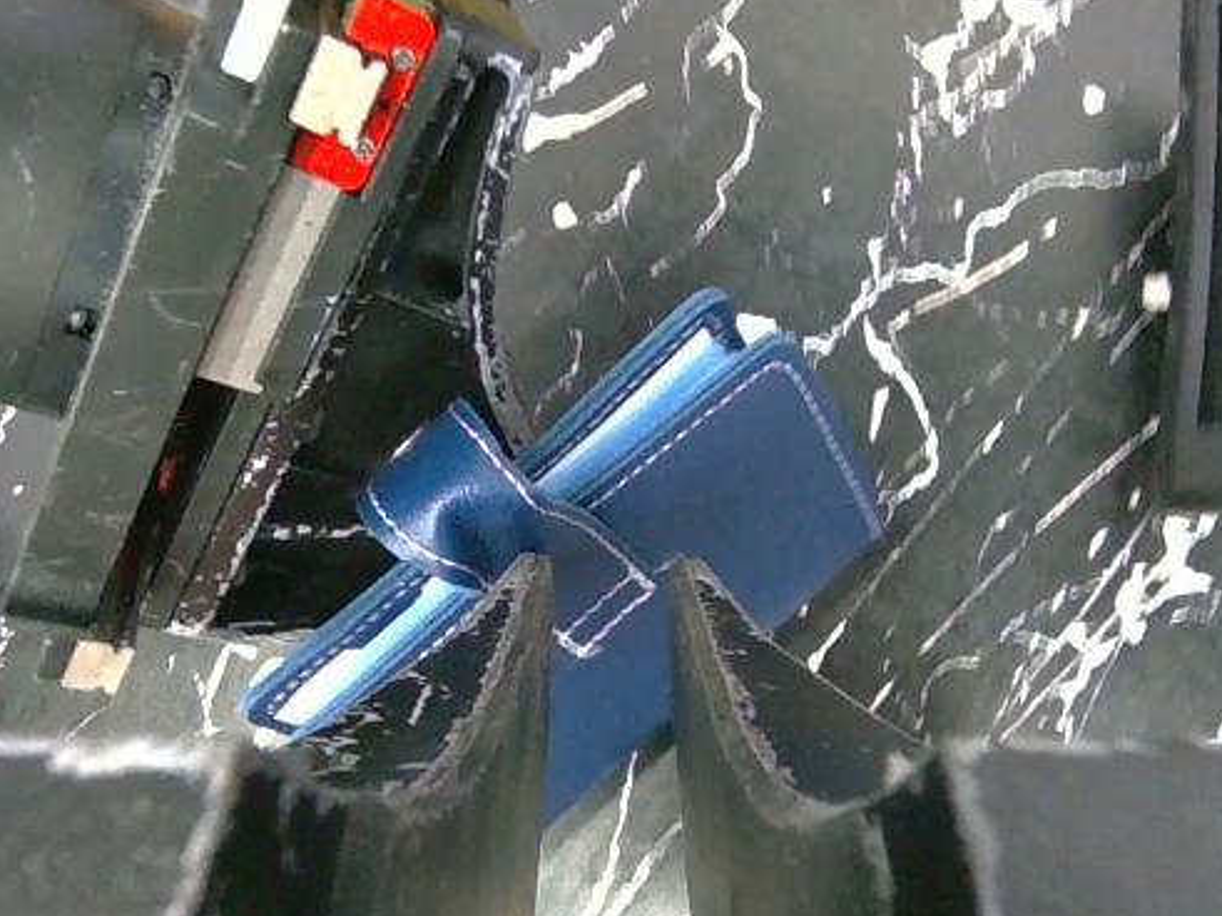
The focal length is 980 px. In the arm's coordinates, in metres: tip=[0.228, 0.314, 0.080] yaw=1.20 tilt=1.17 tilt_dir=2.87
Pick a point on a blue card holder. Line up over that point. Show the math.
Blue card holder: at (705, 451)
Where the gripper would land: (689, 637)
Offset right in the picture ≈ 0.014 m
Offset up in the picture ≈ 0.022 m
Picture right, in the arm's axes = (cos(yaw), sin(yaw)) = (cos(1.20), sin(1.20)) = (0.362, 0.932)
Picture up, in the arm's axes = (-sin(yaw), cos(yaw)) = (-0.932, 0.362)
Move = offset right × picture right + offset up × picture up = 0.014 × (0.362, 0.932) + 0.022 × (-0.932, 0.362) = (-0.015, 0.021) m
Target = tip + move = (0.228, 0.314) + (-0.015, 0.021) = (0.213, 0.335) m
Distance to move = √((-0.015)² + 0.021²) = 0.026 m
Already lined up (within 0.02 m)? 0.026 ≥ 0.02, so no
